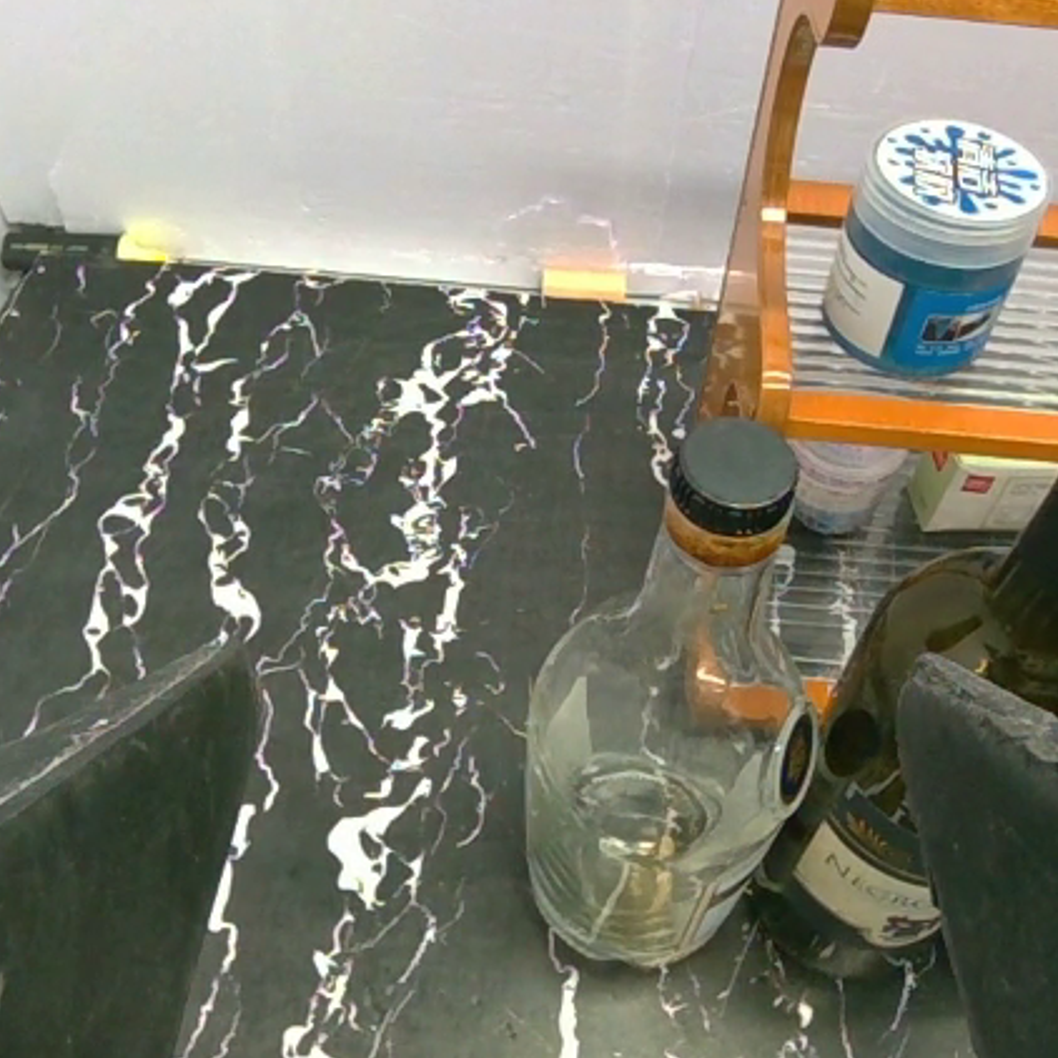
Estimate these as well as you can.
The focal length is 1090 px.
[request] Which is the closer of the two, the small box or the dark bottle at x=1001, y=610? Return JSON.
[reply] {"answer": "dark bottle"}
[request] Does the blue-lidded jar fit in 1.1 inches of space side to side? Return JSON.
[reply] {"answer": false}
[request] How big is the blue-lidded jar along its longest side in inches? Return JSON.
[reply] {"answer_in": 3.5}
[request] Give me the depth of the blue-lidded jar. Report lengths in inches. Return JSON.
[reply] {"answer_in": 14.1}
